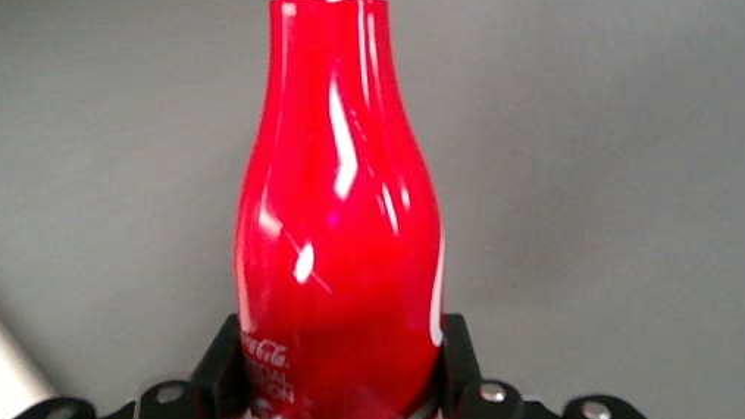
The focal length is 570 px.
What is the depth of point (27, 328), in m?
0.31
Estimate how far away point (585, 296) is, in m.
0.32
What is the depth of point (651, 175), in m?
0.32
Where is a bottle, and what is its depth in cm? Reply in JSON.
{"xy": [340, 235], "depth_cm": 11.2}
